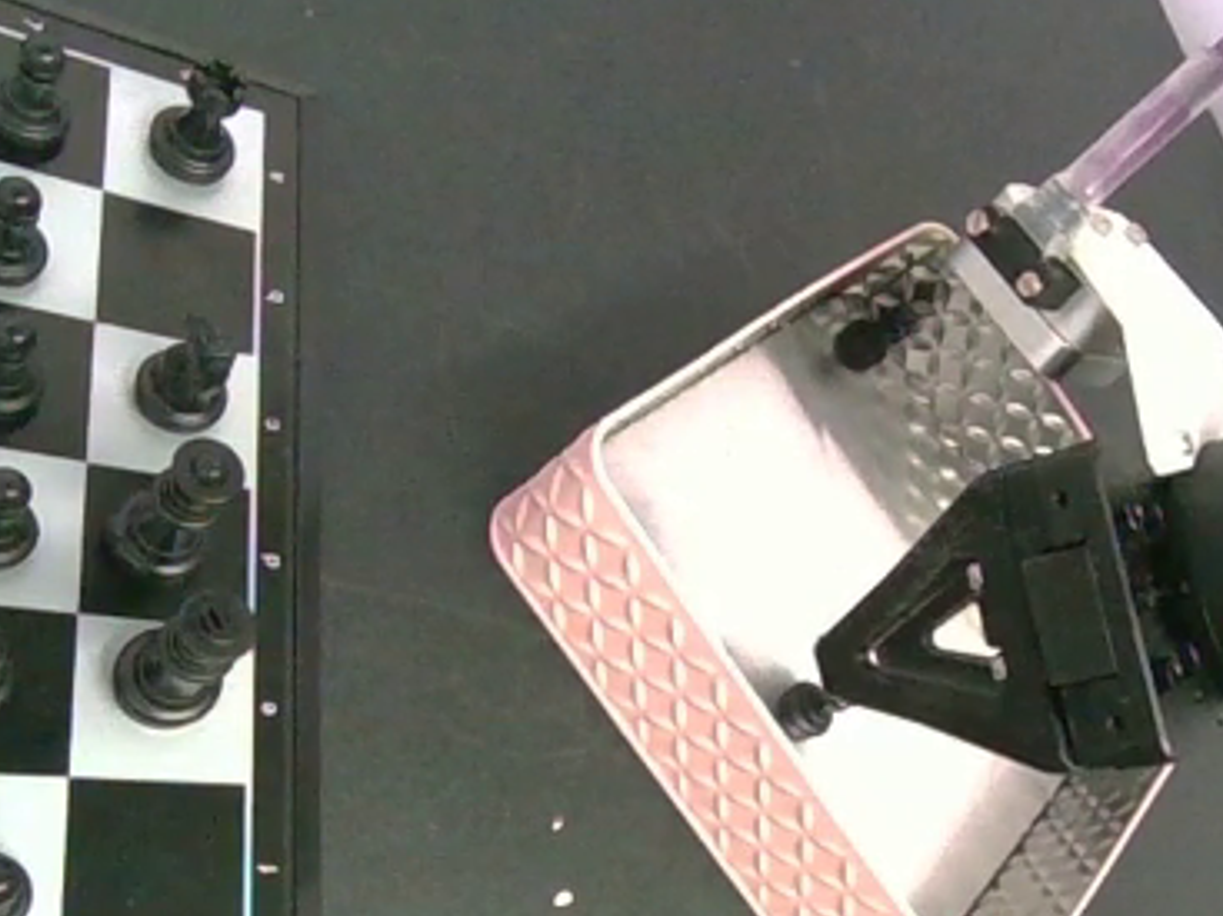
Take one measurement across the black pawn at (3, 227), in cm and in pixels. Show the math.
Physical size ≈ 2.0 cm
Edge pixels: (3, 178), (3, 284)
Size in pixels = 284 − 178 = 106 px
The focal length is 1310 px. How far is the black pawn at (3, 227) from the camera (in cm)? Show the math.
Distance from the camera = focal length × physical size / size in pixels = 1310 × 2.0 / 106 = 24.7 cm
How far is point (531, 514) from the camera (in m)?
0.307
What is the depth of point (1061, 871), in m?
0.367
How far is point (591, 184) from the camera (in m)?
0.378
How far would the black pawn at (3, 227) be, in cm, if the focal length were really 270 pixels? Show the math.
Distance from the camera = focal length × physical size / size in pixels = 270 × 2.0 / 106 = 5.1 cm
